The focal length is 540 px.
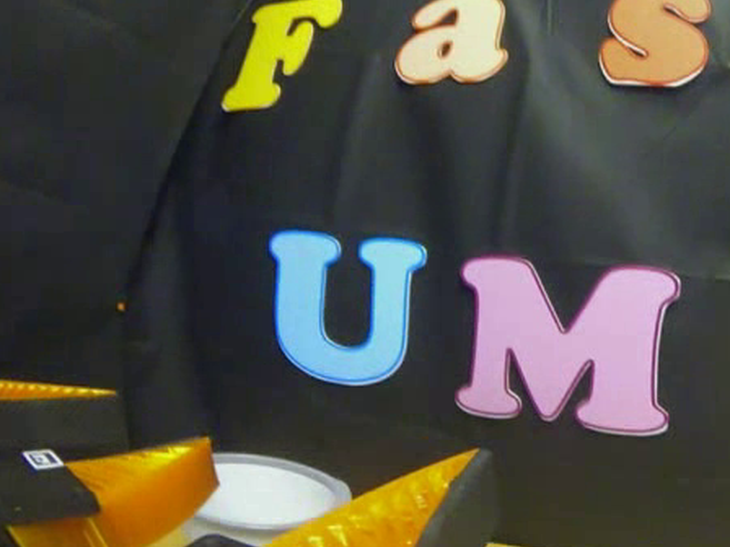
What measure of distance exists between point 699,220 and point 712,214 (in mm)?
22

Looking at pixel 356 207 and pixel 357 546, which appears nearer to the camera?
pixel 357 546

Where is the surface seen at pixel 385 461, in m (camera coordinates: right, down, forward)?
(0.007, 0.363, 0.869)

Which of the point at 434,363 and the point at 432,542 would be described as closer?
the point at 432,542

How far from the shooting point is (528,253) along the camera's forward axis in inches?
28.35

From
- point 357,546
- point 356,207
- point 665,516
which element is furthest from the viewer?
point 356,207

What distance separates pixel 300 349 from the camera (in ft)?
3.077

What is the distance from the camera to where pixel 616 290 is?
655 mm

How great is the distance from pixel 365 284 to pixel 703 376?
544mm

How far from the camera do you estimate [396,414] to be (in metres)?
0.851

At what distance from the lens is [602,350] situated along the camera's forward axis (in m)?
0.669

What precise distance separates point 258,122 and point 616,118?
68.5 centimetres

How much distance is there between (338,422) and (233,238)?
16.93 inches

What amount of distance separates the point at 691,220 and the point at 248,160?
813mm

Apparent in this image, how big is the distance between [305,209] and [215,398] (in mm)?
492

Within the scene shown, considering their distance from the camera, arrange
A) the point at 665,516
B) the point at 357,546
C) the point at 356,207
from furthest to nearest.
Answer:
the point at 356,207
the point at 665,516
the point at 357,546

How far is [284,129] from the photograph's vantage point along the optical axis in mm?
968

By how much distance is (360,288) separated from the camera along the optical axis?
2.852 ft

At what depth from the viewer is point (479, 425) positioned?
77.7 cm

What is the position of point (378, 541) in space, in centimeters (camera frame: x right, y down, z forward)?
(-0.4, 6.0, 9.4)

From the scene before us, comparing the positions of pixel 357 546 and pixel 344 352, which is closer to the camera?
pixel 357 546

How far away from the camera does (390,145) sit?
0.846 metres

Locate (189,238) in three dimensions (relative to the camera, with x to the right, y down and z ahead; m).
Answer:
(-0.391, -0.072, 1.092)
